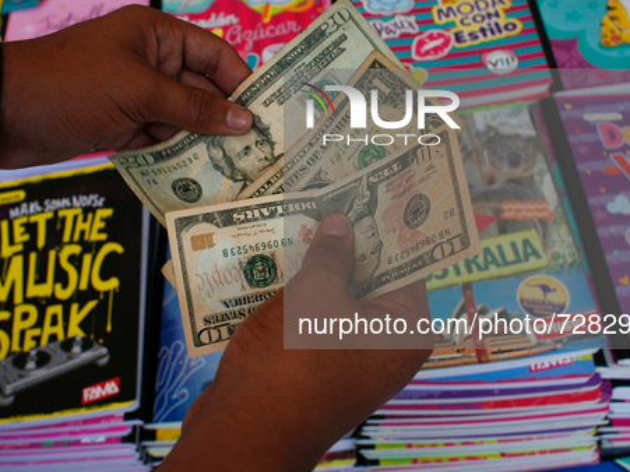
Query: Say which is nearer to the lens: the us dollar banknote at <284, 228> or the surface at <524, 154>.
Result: The us dollar banknote at <284, 228>
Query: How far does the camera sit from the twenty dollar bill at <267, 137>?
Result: Approx. 289 mm
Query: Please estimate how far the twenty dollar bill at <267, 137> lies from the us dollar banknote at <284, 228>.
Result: Approx. 50 mm
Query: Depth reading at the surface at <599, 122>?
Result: Approx. 330 mm
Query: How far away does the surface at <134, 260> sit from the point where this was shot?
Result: Approx. 315 mm
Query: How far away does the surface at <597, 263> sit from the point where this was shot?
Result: Approx. 297 mm
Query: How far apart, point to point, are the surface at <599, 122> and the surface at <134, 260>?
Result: Approx. 297 mm
